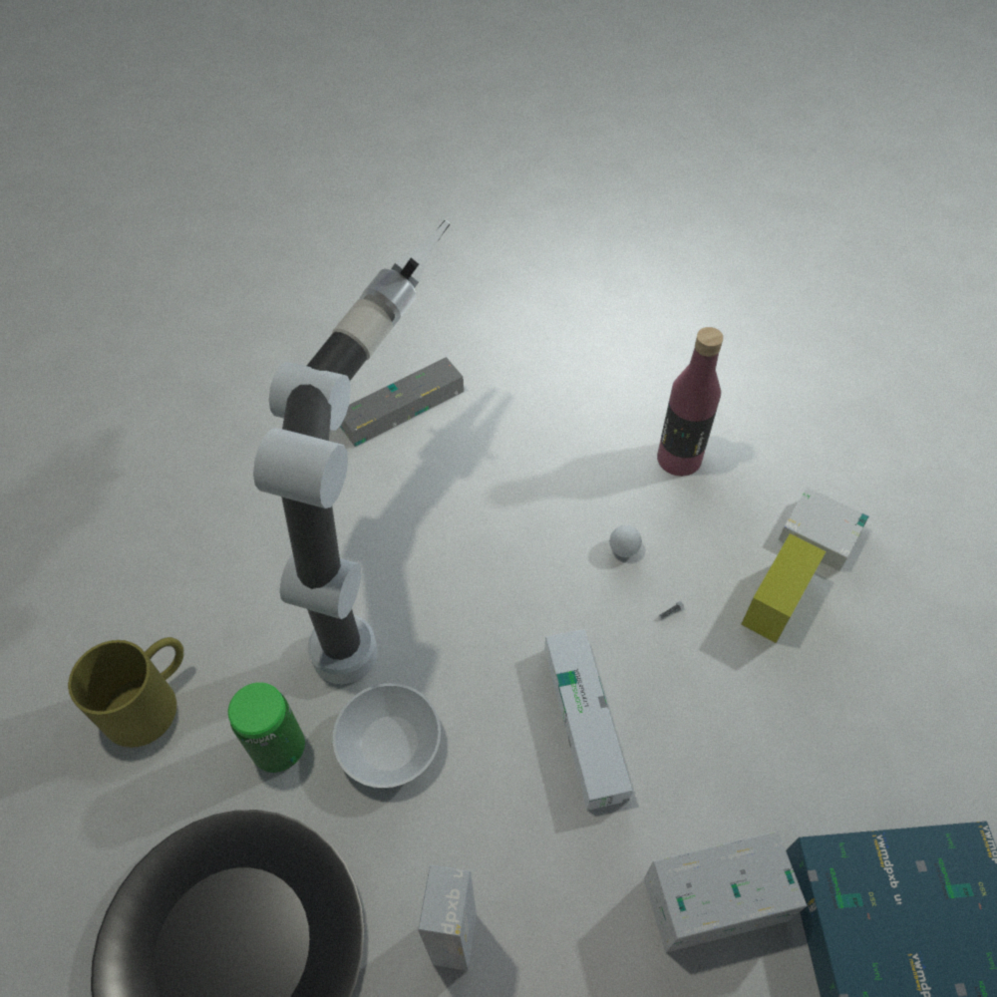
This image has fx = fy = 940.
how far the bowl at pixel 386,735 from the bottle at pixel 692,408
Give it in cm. 52 centimeters
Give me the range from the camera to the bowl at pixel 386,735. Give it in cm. 104 centimeters
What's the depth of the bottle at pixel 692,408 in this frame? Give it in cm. 113 centimeters
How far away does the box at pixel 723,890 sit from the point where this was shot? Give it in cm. 88 centimeters
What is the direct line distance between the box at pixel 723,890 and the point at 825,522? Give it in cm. 48 centimeters
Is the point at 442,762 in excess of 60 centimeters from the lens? yes
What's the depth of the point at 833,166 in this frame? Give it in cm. 160 centimeters
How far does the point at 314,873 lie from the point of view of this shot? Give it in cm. 95 centimeters
